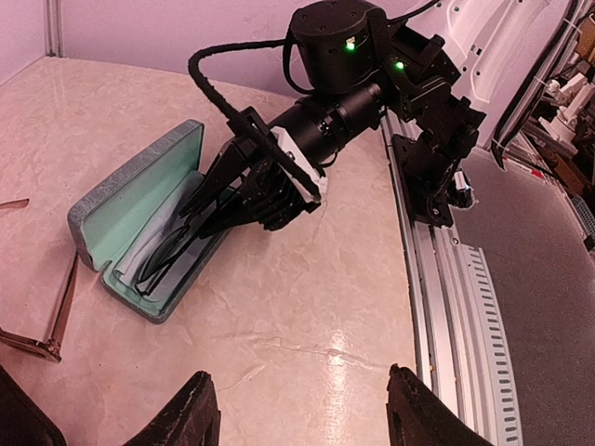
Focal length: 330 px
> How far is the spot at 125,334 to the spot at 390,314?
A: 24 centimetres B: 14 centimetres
A
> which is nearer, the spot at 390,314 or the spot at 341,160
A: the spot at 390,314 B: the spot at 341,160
A
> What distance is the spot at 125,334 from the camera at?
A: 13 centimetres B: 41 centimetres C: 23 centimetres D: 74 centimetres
C
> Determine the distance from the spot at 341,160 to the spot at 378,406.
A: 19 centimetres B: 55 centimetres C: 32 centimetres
C
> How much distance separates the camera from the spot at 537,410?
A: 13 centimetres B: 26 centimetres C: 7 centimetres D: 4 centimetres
B
